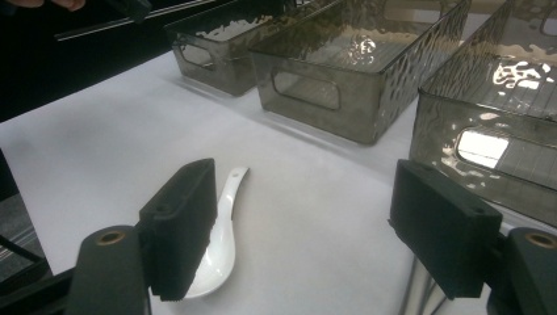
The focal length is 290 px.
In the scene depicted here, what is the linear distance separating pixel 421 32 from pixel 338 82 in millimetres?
264

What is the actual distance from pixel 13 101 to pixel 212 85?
1.636 ft

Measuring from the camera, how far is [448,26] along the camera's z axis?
0.322 meters

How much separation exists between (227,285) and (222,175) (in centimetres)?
11.3

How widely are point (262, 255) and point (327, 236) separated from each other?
0.051m

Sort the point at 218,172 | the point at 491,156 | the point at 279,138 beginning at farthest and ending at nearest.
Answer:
the point at 279,138, the point at 218,172, the point at 491,156

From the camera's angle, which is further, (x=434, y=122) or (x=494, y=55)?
(x=494, y=55)

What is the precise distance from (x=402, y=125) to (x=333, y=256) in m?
0.166

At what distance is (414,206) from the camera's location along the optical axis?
86 mm

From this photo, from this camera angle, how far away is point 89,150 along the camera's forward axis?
0.352 metres

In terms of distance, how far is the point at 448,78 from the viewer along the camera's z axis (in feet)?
0.774

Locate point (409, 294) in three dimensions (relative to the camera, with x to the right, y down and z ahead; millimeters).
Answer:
(81, 85, 176)

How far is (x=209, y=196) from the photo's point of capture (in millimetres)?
90

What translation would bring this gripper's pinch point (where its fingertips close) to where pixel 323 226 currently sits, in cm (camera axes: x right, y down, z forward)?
(2.7, 4.7, 10.9)

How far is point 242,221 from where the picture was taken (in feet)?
0.779

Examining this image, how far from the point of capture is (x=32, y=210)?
11.24 inches

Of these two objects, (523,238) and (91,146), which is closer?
(523,238)

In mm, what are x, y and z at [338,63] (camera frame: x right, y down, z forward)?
(88, -138, 419)

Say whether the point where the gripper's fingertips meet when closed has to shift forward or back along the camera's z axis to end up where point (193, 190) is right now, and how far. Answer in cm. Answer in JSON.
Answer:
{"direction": "back", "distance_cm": 3.5}

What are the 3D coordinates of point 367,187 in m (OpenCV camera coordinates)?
(0.076, 0.025, 0.244)

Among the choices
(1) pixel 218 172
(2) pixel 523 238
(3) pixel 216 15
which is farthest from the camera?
(3) pixel 216 15

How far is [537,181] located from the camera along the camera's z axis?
7.04 inches

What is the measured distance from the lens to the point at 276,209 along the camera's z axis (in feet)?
0.792

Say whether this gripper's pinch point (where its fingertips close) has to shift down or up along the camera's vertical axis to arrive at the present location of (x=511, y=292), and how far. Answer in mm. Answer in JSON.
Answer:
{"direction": "down", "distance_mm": 21}

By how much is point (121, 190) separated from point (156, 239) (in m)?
0.258

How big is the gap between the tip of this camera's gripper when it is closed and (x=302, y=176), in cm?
15.3
